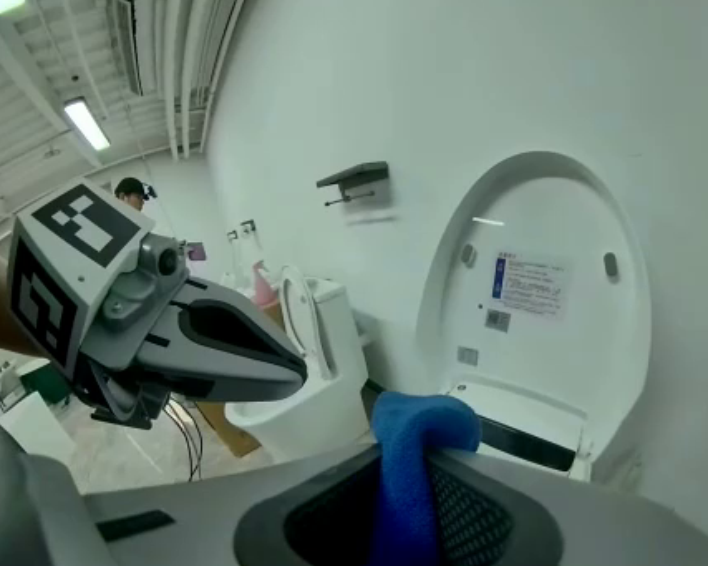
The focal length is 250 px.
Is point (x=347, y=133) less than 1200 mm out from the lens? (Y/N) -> Y
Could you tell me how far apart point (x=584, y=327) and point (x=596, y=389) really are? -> 119 mm
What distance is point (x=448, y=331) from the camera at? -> 533 mm
